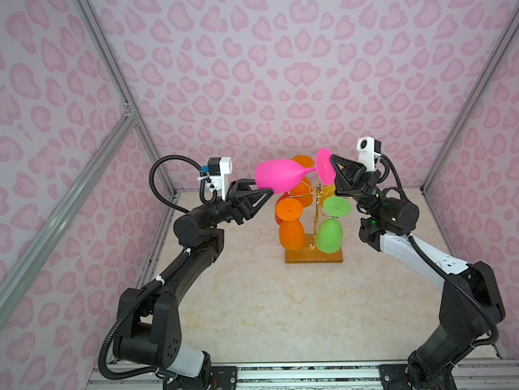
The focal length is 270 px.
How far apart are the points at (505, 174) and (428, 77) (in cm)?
40.0
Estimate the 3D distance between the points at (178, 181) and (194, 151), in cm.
19.8
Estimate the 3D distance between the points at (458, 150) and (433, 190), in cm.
23.3
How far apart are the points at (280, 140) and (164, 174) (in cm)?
53.5
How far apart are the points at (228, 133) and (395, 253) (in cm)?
76.1
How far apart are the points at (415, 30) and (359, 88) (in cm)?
21.9
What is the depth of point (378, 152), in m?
0.610
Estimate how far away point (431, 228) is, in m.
1.096
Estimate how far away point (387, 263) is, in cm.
99.2
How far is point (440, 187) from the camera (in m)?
1.171
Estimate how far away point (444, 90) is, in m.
0.922
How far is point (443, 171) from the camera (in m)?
1.142
